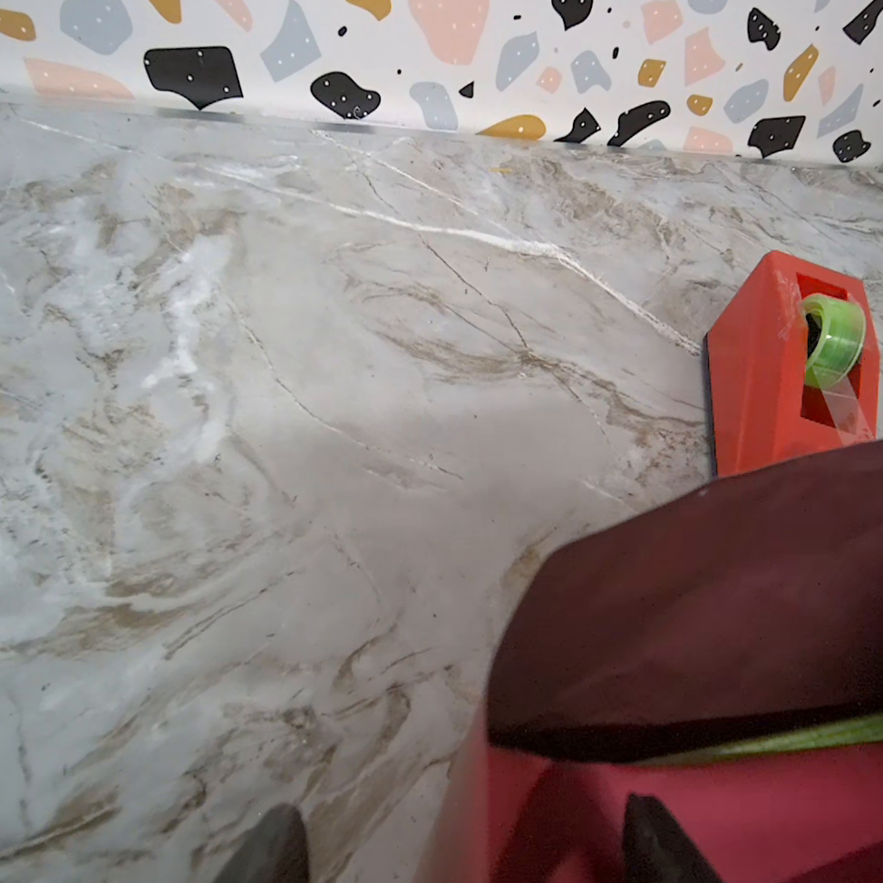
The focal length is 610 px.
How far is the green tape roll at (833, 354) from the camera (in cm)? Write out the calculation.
Physical span ≈ 3.9 cm
Edges: (832, 297), (837, 383)
Span in the image = √((837 - 832)² + (383 - 297)²) = 86 px
Distance = focal length · physical span / span in the image = 610 · 3.9 / 86 = 27.7 cm
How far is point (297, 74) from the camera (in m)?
0.424
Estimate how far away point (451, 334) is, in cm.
33.7
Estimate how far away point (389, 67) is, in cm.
43.7
